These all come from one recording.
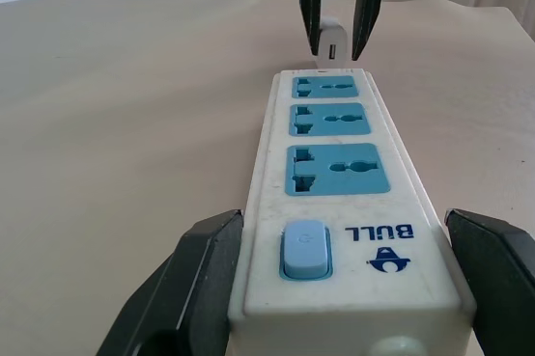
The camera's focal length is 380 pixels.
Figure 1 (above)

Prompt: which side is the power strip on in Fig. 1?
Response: right

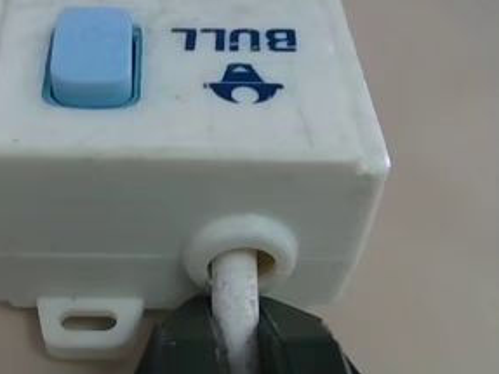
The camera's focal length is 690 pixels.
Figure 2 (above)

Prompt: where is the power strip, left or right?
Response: left

